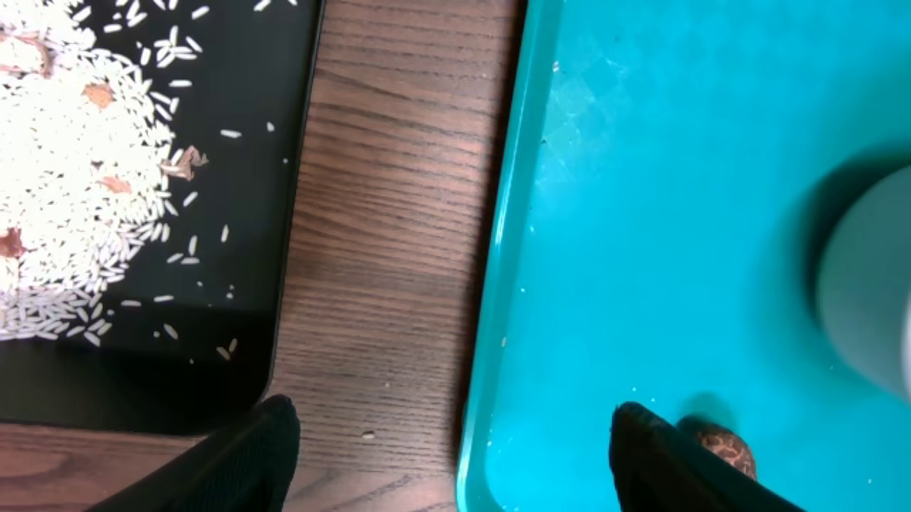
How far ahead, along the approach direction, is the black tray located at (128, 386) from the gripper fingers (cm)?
About 5.9 centimeters, forward only.

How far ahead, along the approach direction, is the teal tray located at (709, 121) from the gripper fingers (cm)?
About 12.8 centimeters, forward only.

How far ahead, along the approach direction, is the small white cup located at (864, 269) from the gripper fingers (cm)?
About 9.5 centimeters, forward only.

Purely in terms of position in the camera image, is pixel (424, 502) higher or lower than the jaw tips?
In the camera image, pixel (424, 502) appears lower than the jaw tips.

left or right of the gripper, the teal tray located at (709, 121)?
I'd say right.

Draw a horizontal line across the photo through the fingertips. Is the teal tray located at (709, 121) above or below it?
The teal tray located at (709, 121) appears above the fingertips in the photo.

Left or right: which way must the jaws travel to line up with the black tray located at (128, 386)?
From what I can see, left.

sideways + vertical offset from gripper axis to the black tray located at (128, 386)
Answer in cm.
Move 12.0 centimeters left and 4.4 centimeters down.

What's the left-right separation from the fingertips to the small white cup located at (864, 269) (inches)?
6.6 inches right, more or less.

